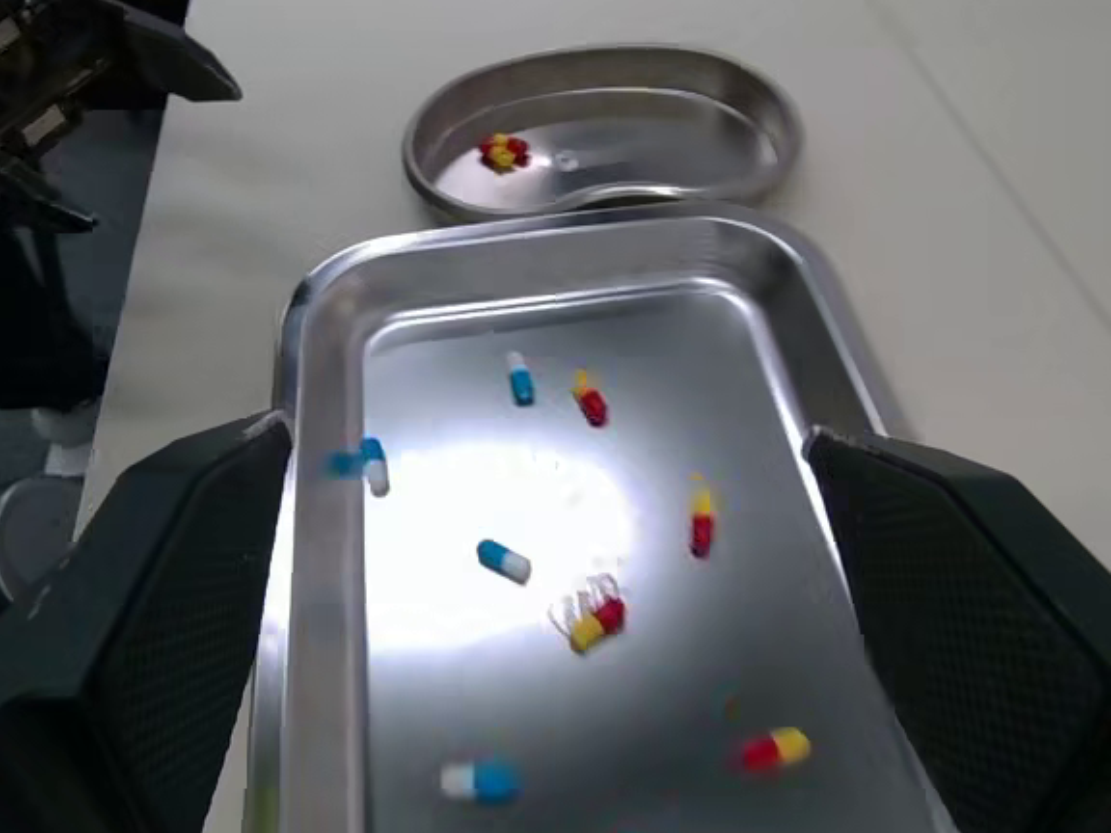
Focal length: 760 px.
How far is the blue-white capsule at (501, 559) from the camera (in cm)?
25.3
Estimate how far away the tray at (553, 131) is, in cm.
35.3
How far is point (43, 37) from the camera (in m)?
0.26
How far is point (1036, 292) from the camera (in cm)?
31.5
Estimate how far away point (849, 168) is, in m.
0.36
